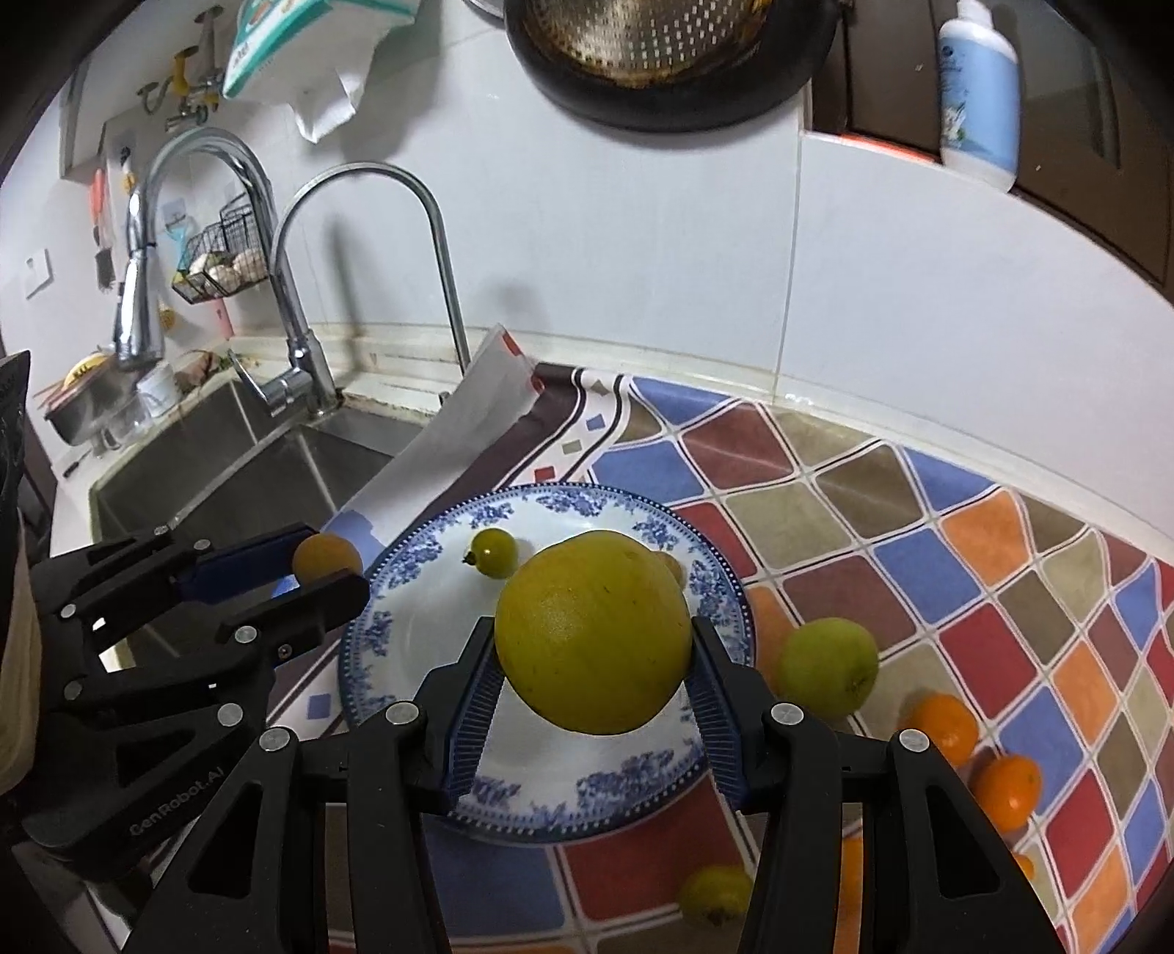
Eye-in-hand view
estimated width of the big yellow-green fruit at pixel [593, 632] (mm): 47
sensor-to-green fruit at pixel [830, 666] distance (mm): 165
nearer to lens (the big yellow-green fruit at pixel [593, 632] / the patterned tabletop at pixel [918, 514]): big yellow-green fruit
